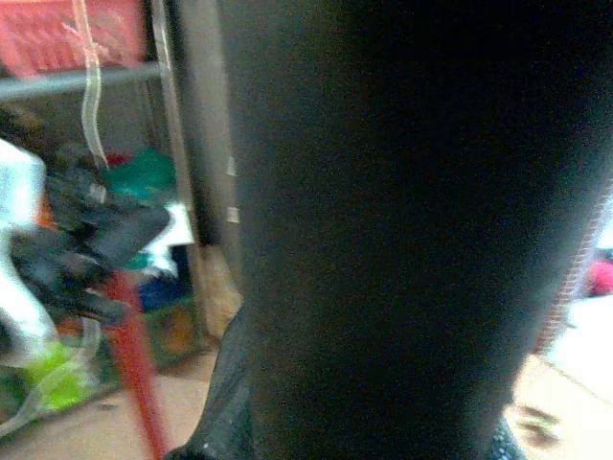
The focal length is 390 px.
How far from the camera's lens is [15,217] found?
0.18 metres

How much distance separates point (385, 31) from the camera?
2.10 inches

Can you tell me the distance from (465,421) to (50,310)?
0.20 m

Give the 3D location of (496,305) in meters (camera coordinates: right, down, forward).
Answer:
(0.030, 0.013, 0.063)

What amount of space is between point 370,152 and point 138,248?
0.23 meters

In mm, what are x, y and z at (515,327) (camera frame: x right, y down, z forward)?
(34, 17, 65)

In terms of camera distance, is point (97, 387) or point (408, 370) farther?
point (97, 387)

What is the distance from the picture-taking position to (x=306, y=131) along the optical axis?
0.192ft

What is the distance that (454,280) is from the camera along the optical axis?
0.203 ft

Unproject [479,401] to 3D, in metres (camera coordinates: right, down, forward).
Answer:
(0.031, 0.032, 0.070)

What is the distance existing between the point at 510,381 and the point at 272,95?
69 mm

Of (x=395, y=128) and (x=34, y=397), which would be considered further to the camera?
(x=34, y=397)

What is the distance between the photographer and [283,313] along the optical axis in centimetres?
6.8

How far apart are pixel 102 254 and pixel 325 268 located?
0.20m

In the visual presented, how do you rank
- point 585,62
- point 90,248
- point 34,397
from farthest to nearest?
point 34,397 > point 90,248 > point 585,62

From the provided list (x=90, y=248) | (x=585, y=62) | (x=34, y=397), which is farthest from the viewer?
(x=34, y=397)

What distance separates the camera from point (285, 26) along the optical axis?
0.06 meters

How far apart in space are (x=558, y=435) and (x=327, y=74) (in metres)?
1.11

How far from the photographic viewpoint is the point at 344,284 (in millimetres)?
63

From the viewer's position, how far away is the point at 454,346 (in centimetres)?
6.6

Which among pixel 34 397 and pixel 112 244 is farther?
pixel 34 397

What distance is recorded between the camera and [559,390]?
3.165ft
